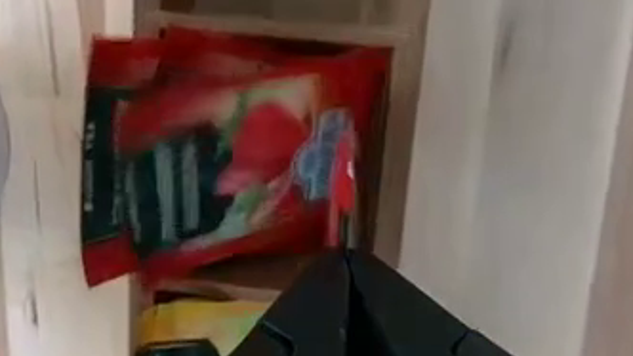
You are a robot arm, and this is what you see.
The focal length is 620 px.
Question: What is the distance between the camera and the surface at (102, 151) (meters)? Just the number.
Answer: 0.151

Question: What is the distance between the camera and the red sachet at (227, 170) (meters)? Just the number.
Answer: 0.162

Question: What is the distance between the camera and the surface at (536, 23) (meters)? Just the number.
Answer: 0.202

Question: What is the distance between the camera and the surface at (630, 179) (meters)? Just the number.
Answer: 0.211

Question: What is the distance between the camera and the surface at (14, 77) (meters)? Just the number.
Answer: 0.219

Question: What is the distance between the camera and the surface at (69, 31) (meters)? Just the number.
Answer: 0.214

